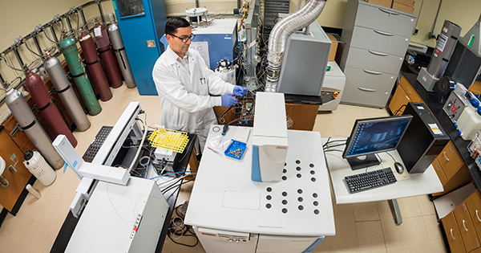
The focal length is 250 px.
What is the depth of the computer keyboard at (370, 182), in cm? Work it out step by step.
Opposite edges: (346, 186), (394, 175)
True span ≈ 32.7 cm
Span in the image = √((394 - 346)² + (186 - 175)²) = 49 px
Distance = focal length × true span / span in the image = 250 × 32.7 / 49 = 166.8 cm
